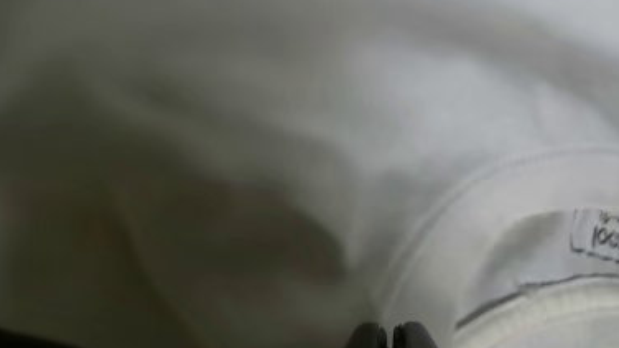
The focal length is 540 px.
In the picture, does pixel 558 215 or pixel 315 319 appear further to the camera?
pixel 558 215

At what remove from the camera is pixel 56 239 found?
10.3 cm

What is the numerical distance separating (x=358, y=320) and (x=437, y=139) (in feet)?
0.165

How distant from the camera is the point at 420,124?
0.446ft

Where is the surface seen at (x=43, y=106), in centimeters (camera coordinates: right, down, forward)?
(-4.8, -1.3, 10.7)

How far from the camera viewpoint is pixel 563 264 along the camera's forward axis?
14.3cm

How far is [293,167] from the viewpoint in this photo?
0.394 feet

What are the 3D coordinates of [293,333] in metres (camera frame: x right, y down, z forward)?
(-0.003, 0.033, 0.114)

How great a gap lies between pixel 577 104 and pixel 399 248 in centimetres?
7.9

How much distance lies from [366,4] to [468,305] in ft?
0.267

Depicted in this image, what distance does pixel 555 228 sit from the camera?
0.474ft

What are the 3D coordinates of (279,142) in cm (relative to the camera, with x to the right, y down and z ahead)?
(-0.6, -0.7, 12.0)

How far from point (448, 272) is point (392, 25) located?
0.215 feet

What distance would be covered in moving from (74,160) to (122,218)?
0.014 m

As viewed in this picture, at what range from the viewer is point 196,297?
0.109 meters

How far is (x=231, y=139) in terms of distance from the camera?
0.385ft

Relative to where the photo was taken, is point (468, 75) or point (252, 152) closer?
point (252, 152)

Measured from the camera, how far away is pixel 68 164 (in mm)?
106

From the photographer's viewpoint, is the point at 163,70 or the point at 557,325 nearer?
the point at 163,70

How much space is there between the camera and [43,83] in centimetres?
10.7

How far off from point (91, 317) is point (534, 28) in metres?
0.141
